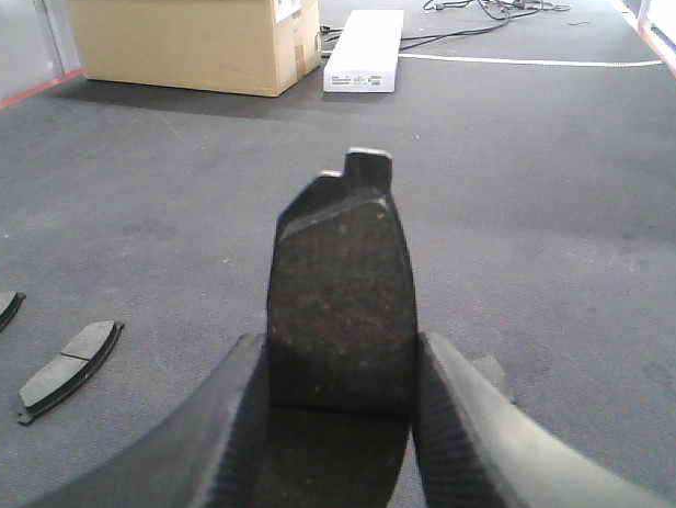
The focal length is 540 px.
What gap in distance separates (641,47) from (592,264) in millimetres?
973

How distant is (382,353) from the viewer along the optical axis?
4.76 inches

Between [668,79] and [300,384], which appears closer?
[300,384]

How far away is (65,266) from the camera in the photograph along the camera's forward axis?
0.601 m

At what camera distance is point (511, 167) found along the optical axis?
2.544 feet

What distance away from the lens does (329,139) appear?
2.889ft

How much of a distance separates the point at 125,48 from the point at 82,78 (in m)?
0.172

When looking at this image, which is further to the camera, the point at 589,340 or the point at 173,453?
the point at 589,340

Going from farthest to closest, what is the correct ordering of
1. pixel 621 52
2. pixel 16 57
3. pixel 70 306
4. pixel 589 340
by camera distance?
1. pixel 621 52
2. pixel 16 57
3. pixel 70 306
4. pixel 589 340

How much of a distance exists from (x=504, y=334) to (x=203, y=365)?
0.268 m

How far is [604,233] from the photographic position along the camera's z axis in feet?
2.048

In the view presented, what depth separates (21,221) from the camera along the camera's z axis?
2.249 ft

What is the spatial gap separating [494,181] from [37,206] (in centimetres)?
61.0

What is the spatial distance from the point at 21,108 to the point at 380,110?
0.693 metres

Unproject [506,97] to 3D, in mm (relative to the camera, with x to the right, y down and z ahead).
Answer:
(323, -301, 1030)

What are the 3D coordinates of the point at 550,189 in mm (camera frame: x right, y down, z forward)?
(283, -86, 719)

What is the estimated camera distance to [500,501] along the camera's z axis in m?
0.068

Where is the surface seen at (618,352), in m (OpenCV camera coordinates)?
(0.240, 0.084, 0.468)

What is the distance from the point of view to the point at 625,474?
1.229 feet

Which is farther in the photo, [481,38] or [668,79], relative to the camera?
[481,38]

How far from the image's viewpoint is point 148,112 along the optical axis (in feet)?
3.307

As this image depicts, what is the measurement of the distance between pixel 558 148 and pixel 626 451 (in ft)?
1.789

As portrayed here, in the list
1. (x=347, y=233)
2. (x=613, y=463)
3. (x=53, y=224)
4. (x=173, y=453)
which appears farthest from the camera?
(x=53, y=224)
